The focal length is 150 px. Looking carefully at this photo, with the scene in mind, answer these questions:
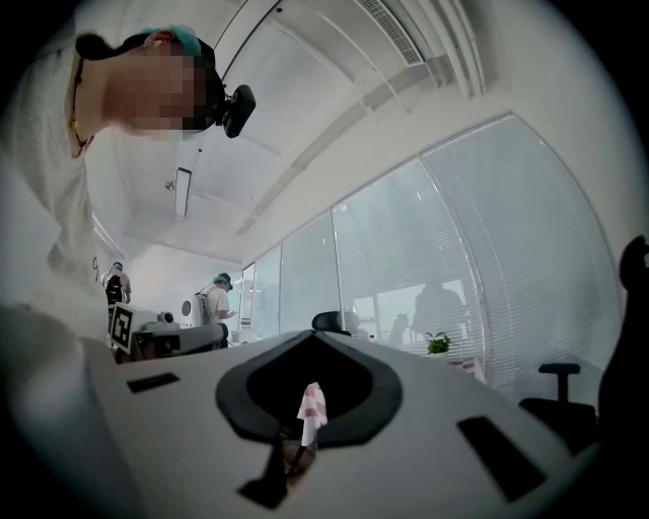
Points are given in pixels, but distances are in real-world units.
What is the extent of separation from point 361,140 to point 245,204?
2.573 m

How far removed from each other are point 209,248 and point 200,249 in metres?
0.234

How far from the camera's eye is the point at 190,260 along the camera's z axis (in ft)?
9.982

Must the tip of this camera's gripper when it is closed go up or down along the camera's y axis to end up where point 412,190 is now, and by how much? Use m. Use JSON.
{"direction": "up", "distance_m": 0.623}

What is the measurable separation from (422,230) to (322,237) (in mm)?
1072

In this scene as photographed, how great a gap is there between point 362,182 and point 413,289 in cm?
117.3

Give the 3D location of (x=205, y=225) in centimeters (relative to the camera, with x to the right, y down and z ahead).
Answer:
(-295.1, -83.8, 347.6)

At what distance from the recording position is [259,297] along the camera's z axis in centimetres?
274.4

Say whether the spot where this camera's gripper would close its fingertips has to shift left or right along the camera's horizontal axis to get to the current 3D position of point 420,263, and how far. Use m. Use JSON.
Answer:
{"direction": "right", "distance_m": 0.754}

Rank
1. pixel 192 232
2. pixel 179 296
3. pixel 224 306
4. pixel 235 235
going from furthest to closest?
pixel 235 235, pixel 192 232, pixel 179 296, pixel 224 306

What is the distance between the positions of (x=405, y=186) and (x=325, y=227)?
978 millimetres

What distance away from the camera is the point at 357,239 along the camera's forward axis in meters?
1.445

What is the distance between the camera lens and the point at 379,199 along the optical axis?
1342mm

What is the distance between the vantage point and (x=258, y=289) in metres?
2.848

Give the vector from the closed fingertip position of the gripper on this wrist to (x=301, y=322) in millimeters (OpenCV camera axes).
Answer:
(-181, 732, 1636)

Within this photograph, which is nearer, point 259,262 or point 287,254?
point 287,254

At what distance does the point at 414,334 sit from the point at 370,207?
115.2 centimetres

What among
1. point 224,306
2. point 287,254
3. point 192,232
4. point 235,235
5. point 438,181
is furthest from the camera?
point 235,235

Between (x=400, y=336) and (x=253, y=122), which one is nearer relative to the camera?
(x=400, y=336)

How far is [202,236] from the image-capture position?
3372 mm

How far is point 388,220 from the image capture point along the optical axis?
123.9cm

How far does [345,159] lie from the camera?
1.795 meters

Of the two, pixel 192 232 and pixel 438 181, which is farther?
pixel 192 232

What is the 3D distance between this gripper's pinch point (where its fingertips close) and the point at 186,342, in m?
0.172

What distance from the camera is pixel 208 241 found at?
3463mm

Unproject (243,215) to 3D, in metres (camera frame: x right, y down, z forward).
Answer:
(-1.764, -1.007, 3.410)

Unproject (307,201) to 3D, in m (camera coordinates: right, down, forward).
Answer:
(-0.144, -0.838, 2.204)
